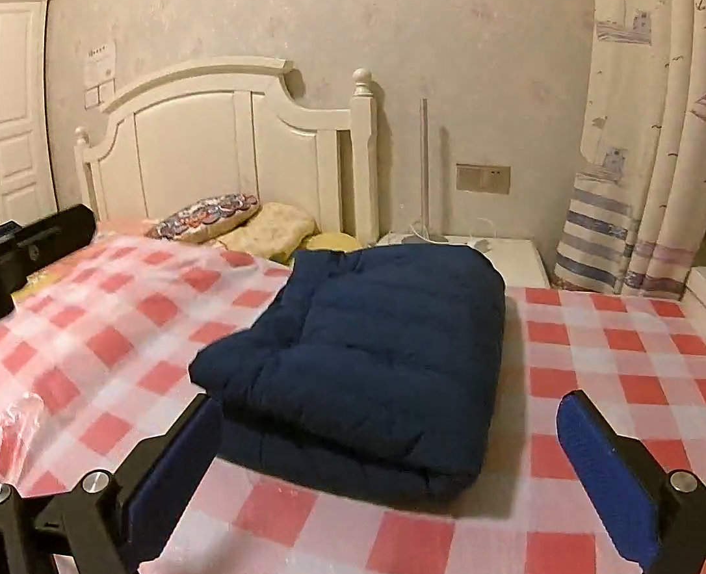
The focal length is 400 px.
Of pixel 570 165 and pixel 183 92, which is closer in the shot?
pixel 570 165

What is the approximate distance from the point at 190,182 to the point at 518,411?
150.6 centimetres

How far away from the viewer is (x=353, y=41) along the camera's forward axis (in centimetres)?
114.9

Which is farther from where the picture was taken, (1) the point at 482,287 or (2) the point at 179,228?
(2) the point at 179,228

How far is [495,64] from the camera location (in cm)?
105.1

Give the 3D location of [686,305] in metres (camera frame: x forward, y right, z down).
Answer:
(0.509, 0.560, 0.031)

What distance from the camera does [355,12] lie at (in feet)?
3.62

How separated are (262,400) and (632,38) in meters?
1.06

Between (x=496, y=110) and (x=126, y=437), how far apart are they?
48.82 inches

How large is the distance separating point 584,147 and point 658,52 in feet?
1.19

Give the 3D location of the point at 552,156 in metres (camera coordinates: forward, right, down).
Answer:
(1.112, 0.623, -0.417)

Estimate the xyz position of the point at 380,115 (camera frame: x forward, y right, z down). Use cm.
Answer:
(122.7, 8.2, -55.8)

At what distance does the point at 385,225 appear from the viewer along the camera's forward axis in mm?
1369

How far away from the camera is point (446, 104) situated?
1.15 metres

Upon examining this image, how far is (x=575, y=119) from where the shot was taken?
1041mm

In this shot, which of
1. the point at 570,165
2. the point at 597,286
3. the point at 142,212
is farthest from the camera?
the point at 142,212

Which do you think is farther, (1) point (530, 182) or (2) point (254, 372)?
(1) point (530, 182)

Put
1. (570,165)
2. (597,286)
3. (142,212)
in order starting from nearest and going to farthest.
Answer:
(597,286) → (570,165) → (142,212)

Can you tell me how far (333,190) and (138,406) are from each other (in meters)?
1.05

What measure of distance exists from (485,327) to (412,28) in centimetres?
111.8

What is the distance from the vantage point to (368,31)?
1121 mm

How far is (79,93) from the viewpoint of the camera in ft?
5.15

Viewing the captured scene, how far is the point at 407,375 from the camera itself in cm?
29.3
